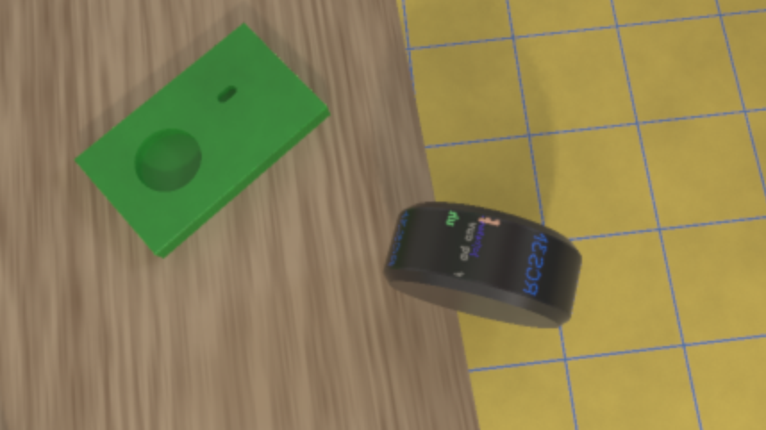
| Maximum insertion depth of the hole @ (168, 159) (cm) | 0.9 |
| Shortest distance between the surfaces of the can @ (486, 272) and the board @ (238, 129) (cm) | 8.2 |
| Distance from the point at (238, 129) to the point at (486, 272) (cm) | 16.9 |
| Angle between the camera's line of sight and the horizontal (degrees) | 75 |
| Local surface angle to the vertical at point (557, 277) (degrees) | 44 |
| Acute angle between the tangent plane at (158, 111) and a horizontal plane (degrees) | 0 |
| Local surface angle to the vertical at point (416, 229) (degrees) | 44 |
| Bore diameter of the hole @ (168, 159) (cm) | 3.5 |
